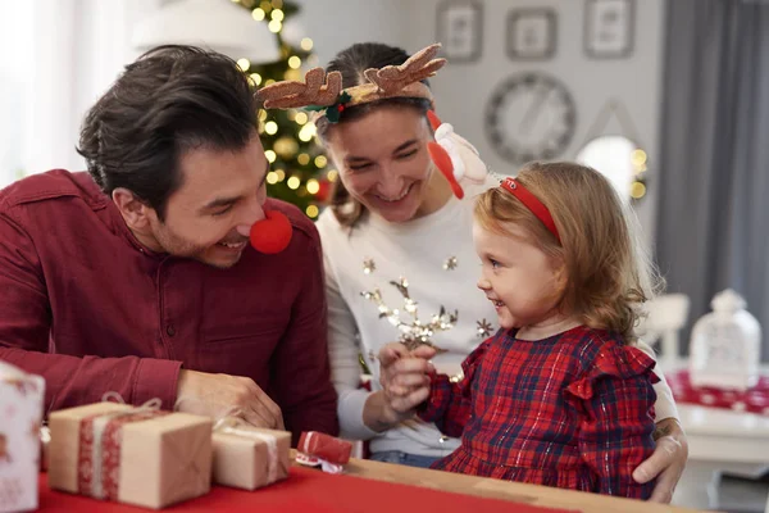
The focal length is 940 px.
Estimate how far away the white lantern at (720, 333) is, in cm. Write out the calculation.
Edge pixels: (725, 289), (725, 389)
Real span ≈ 36.7 cm
Apparent span = 389 - 289 = 100 px
Depth = focal length · real span / apparent span = 940 · 36.7 / 100 = 345.0 cm
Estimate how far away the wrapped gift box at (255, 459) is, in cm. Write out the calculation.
Edge pixels: (212, 455), (290, 455)
Real span ≈ 8.9 cm
Apparent span = 290 - 212 = 78 px
Depth = focal length · real span / apparent span = 940 · 8.9 / 78 = 107.3 cm
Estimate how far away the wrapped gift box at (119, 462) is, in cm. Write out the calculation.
Edge pixels: (48, 442), (211, 468)
Real span ≈ 17.9 cm
Apparent span = √((211 - 48)² + (468 - 442)²) = 165 px
Depth = focal length · real span / apparent span = 940 · 17.9 / 165 = 102.0 cm
